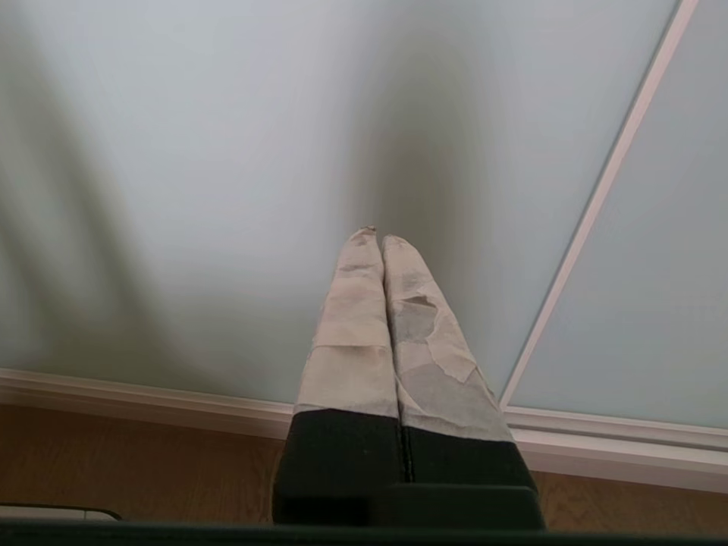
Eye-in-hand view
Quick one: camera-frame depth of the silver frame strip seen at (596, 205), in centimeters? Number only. 47
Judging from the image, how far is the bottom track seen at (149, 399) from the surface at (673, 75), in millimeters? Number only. 803
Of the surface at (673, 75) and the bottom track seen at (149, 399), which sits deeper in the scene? bottom track seen at (149, 399)
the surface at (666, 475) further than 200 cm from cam Nope
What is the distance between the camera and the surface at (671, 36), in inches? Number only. 14
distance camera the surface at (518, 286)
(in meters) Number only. 0.55
